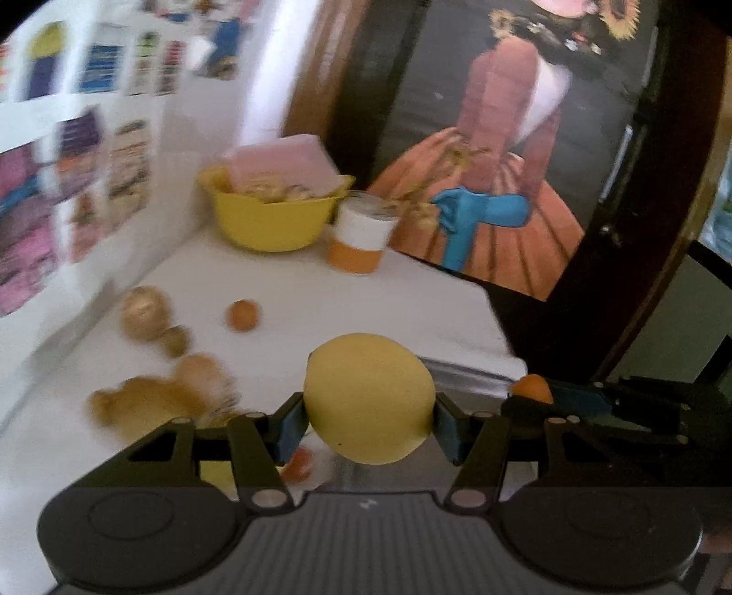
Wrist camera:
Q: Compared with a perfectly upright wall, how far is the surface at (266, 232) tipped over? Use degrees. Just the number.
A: 23
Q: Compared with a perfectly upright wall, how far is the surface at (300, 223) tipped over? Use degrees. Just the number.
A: 20
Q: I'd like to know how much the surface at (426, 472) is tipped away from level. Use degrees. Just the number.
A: 1
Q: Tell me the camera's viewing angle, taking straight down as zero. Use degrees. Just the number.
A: 60
